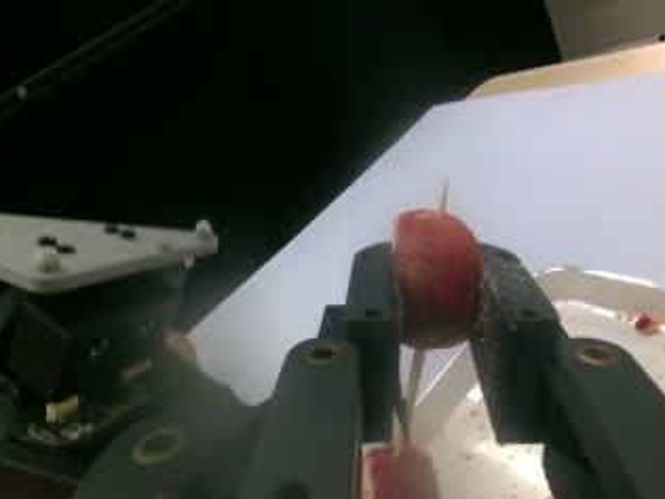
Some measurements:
The fruit at (435, 244) has a width of 1.7 cm.
Physically, the fruit at (435, 244) is about 3.0 cm in length.
The depth of the fruit at (435, 244) is 9.5 cm.
